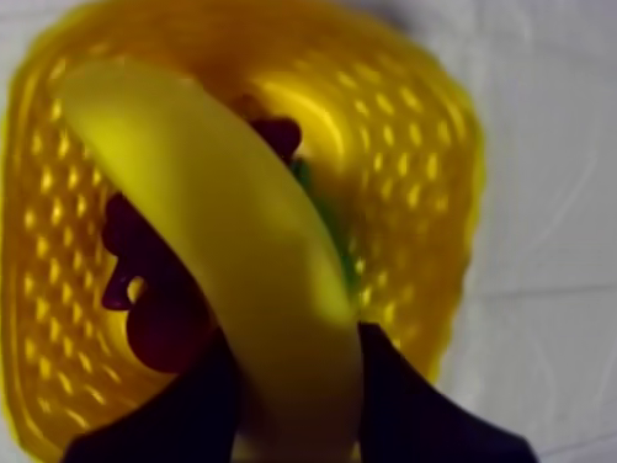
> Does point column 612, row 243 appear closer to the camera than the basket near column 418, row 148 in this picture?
no
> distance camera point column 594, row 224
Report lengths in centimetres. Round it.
approx. 31 centimetres
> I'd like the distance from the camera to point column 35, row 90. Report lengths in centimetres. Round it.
approx. 14 centimetres
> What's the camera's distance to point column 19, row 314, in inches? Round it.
approx. 6 inches
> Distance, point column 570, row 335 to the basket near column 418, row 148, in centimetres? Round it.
approx. 22 centimetres
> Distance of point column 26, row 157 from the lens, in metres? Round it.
approx. 0.15 metres
